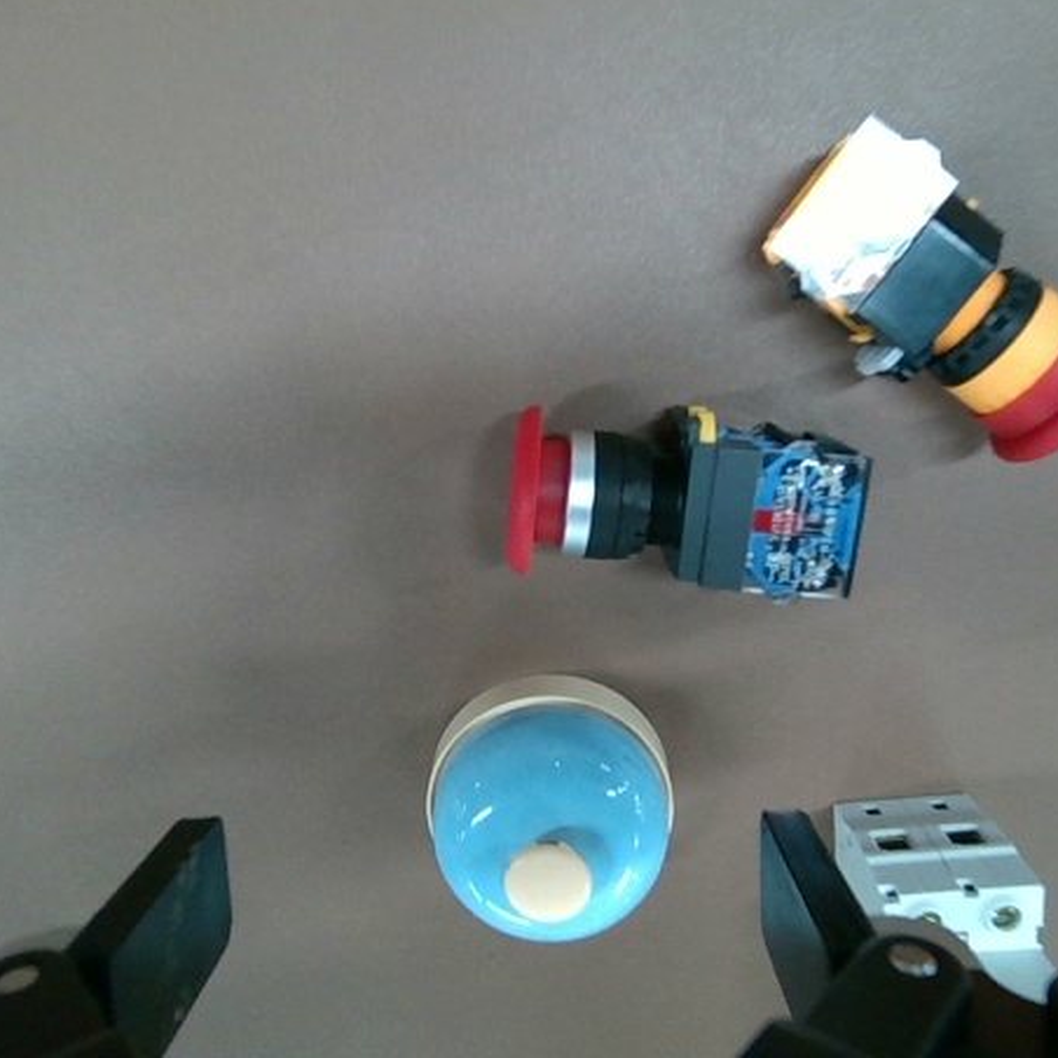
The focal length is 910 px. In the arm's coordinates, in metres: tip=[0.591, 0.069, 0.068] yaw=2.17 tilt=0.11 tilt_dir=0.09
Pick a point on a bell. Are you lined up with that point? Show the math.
Bell: pixel (551, 811)
Going straight down, the gripper lands at: (523, 671)
Offset right in the image ~ 0.008 m
Offset up in the image ~ -0.020 m
Image right, in the arm's axes = (cos(yaw), sin(yaw)) = (cos(2.17), sin(2.17)) = (-0.564, 0.826)
Image up, in the arm's axes = (-sin(yaw), cos(yaw)) = (-0.826, -0.564)
Move = offset right * image right + offset up * image up = 0.008 * (-0.564, 0.826) + (-0.020) * (-0.826, -0.564) = (0.012, 0.018) m
New position = tip + move = (0.591, 0.069) + (0.012, 0.018) = (0.603, 0.087) m
Length of the move = sqrt(0.012**2 + 0.018**2) = 0.022 m
Lined up (within 0.02 m)? 0.022 >= 0.02, so no
